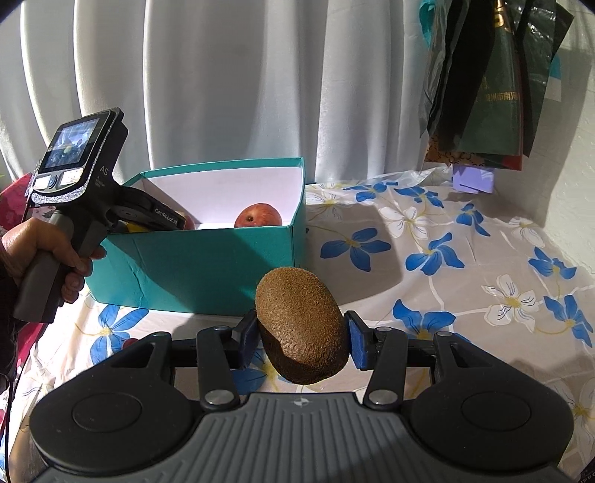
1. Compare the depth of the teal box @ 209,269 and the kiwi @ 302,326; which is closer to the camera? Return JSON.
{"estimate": "kiwi"}
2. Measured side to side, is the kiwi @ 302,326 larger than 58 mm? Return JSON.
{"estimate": false}
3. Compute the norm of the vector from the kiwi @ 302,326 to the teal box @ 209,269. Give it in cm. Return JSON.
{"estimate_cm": 16.3}
